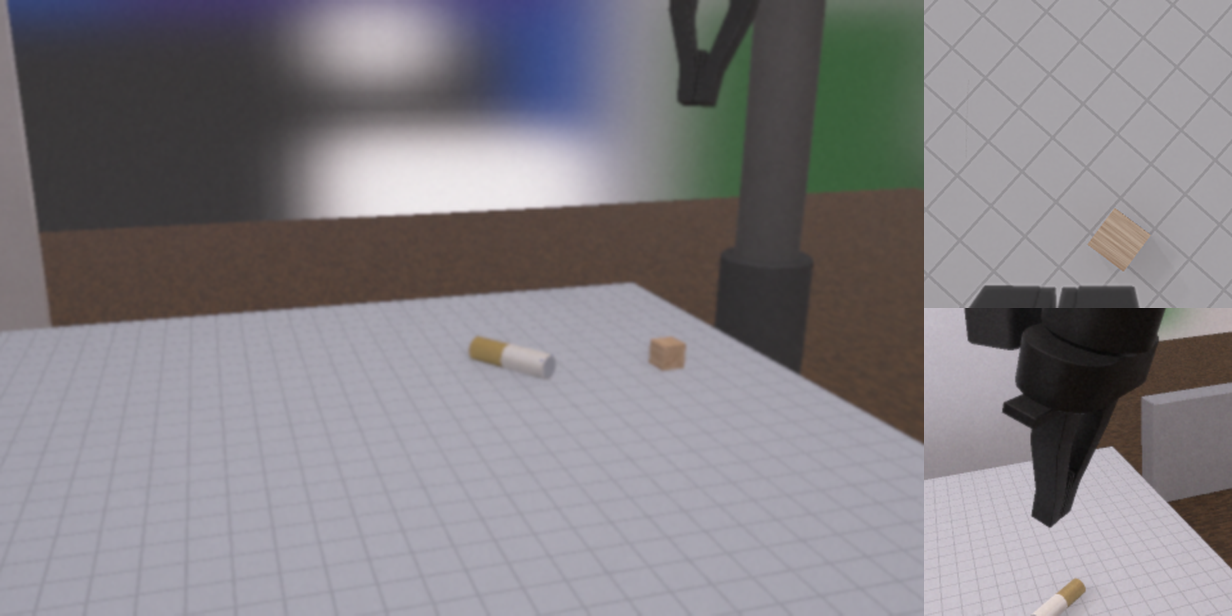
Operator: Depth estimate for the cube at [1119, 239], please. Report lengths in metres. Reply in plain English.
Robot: Somewhere near 0.268 metres.
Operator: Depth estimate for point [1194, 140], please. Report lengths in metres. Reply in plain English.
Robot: 0.287 metres, roughly.
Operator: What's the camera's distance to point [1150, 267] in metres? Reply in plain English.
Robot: Roughly 0.284 metres.
